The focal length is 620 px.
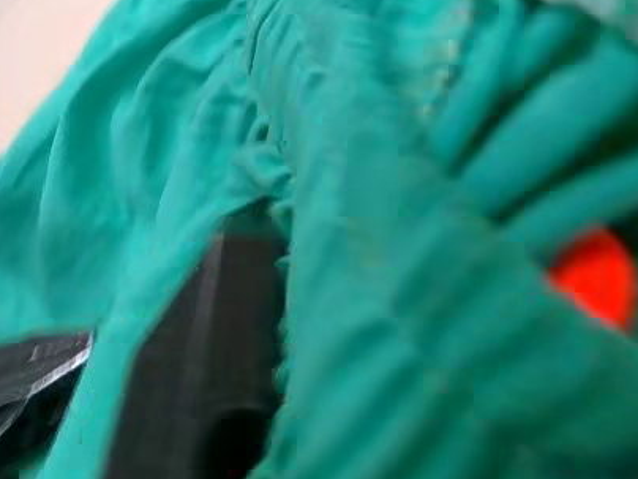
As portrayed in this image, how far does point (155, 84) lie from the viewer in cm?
14.5

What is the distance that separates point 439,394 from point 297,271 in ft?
0.06

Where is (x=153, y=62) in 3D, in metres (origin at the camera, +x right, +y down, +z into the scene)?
(-0.041, -0.044, 0.149)

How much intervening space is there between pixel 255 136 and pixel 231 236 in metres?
0.03

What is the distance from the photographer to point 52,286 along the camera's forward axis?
0.17 m

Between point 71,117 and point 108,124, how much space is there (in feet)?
0.03

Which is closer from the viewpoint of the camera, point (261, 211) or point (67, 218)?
point (261, 211)

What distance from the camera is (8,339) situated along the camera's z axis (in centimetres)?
16.7

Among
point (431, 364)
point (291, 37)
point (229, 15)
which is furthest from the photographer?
point (229, 15)

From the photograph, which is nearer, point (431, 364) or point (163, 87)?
point (431, 364)

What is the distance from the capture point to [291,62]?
0.277 feet

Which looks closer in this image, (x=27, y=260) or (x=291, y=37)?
(x=291, y=37)

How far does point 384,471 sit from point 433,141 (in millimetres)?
33

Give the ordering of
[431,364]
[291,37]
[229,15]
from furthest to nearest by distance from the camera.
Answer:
[229,15] > [291,37] > [431,364]

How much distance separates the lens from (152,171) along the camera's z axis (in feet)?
0.47

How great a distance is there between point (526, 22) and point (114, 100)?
0.402 feet

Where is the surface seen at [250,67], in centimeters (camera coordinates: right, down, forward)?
(-1.2, -3.0, 10.6)

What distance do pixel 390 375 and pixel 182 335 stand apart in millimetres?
21

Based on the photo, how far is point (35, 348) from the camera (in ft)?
0.52

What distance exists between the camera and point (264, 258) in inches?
2.73

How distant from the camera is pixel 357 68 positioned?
0.07 metres

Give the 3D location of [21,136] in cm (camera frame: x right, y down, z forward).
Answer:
(-9.0, -3.1, 18.2)

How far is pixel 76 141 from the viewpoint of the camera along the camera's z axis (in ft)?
0.53
